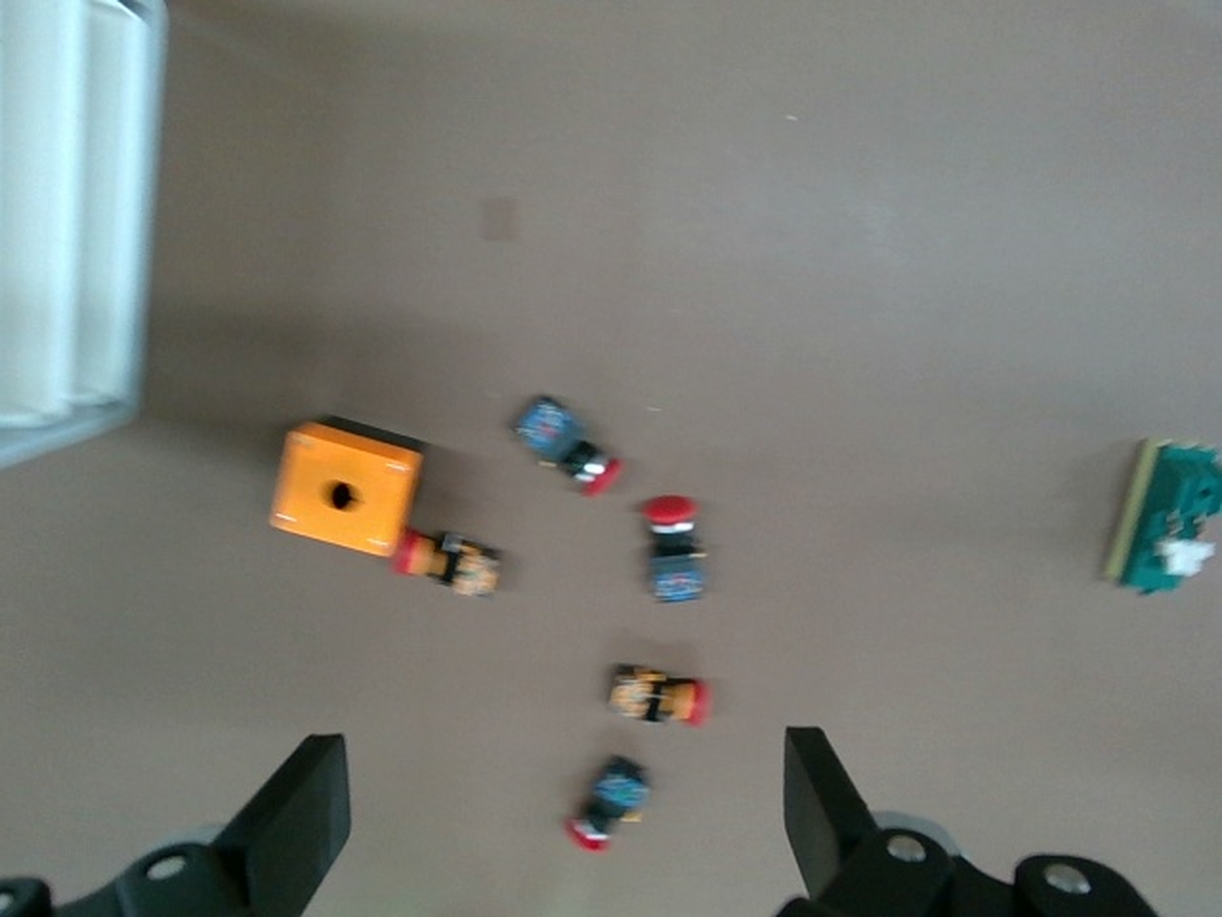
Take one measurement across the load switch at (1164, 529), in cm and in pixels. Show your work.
True size ≈ 12.0 cm
Edges: (1149, 593), (1185, 446)
Apparent size = √((1185 - 1149)² + (593 - 446)²) = 151 px
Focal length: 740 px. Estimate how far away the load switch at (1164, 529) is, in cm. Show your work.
Distance from the camera = focal length × true size / apparent size = 740 × 12.0 / 151 = 58.8 cm
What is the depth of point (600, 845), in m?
0.635
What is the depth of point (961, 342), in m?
0.555
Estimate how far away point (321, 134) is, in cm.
49.6
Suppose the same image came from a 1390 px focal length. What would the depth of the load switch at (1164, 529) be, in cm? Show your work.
Distance from the camera = focal length × true size / apparent size = 1390 × 12.0 / 151 = 110.5 cm
